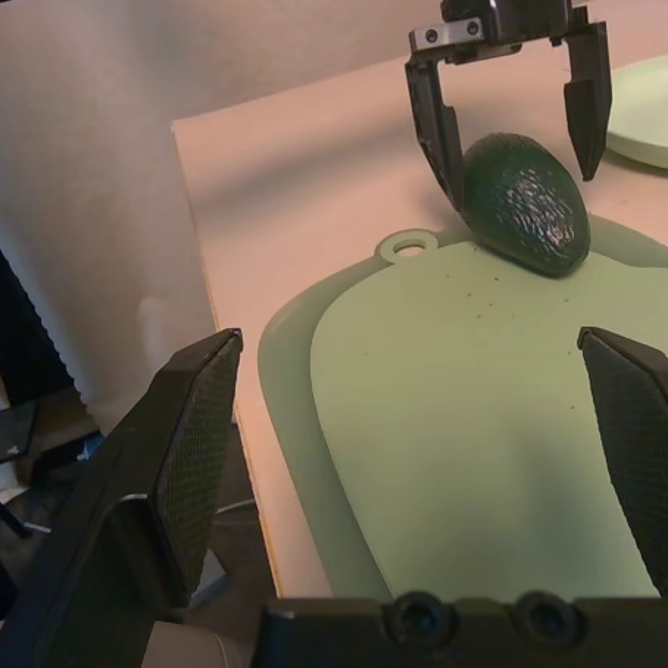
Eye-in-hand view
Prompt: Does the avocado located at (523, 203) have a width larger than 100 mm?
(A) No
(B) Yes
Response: (A) No

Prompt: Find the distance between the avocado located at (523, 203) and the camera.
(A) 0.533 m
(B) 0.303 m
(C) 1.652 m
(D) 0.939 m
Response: (B) 0.303 m

